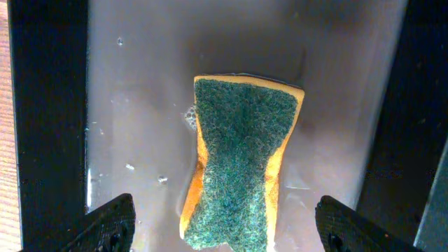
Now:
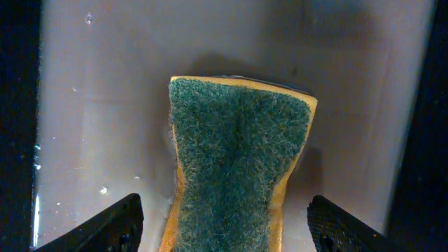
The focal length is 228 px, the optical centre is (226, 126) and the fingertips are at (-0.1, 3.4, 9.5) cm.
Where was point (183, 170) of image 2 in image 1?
[205, 146]
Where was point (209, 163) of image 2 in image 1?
[224, 141]
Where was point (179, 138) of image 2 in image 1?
[202, 123]
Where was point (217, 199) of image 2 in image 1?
[230, 167]
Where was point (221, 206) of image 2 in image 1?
[232, 172]
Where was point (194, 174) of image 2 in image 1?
[214, 149]
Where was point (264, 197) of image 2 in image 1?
[261, 165]
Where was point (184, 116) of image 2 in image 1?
[206, 107]
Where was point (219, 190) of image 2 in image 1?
[231, 160]
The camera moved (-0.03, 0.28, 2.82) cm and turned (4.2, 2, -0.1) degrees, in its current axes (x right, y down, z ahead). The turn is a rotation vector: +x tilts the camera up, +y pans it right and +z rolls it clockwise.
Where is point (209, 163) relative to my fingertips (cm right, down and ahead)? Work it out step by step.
Match in image 1: (224, 141)
Lens distortion: small
Corrected for the turn = (224, 141) rotated by (-4.2, -2, 0.1) degrees = (216, 158)
Parallax in x = 216 - 209 = 7 px, too small to triangulate
Depth by eye: about 8.5 cm
Right of the camera = (x - centre x) * depth / focal length = (209 - 226) * 8.5 / 228 = -0.6 cm
Down from the camera = (y - centre y) * depth / focal length = (163 - 126) * 8.5 / 228 = 1.4 cm
From the fingertips = (right, down, depth) - fingertips = (-0.6, 1.4, 8.5) - (-0.1, 3.4, 9.5) = (-0.5, -2.0, -1.0) cm
If I closed now, would that point be between the fingertips? no
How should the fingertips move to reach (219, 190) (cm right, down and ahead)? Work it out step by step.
Match in image 1: (231, 160)
Lens distortion: small, but the point shifts too little to triangulate reliably
Depth by eye: about 8.7 cm
Right of the camera = (x - centre x) * depth / focal length = (219 - 226) * 8.7 / 228 = -0.3 cm
Down from the camera = (y - centre y) * depth / focal length = (190 - 126) * 8.7 / 228 = 2.4 cm
From the fingertips = (right, down, depth) - fingertips = (-0.3, 2.4, 8.7) - (-0.1, 3.4, 9.5) = (-0.2, -1.0, -0.8) cm
If I closed now, would that point be between the fingertips? maybe
